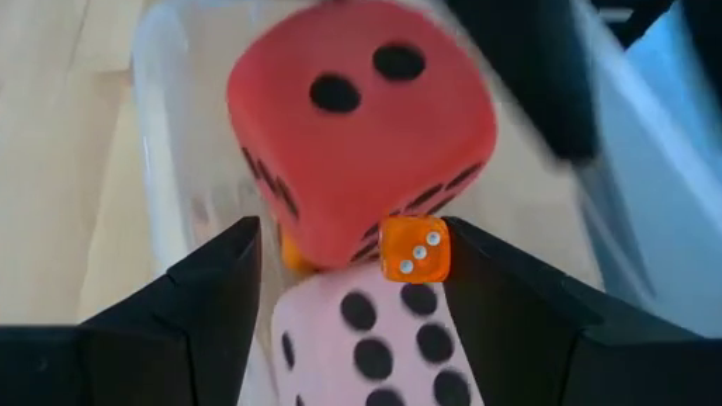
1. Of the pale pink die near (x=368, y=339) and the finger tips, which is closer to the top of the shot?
The finger tips are closer to the top edge than the pale pink die near (x=368, y=339).
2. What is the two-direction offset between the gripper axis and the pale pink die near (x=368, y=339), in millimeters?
Go 17 millimeters right and 79 millimeters down.
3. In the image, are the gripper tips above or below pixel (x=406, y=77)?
In the image, the gripper tips are below pixel (x=406, y=77).
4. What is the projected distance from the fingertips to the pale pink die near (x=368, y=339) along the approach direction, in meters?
0.055 meters forward.
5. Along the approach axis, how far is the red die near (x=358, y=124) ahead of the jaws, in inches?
I'd say 1.9 inches.
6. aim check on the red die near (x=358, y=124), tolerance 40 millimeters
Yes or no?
yes
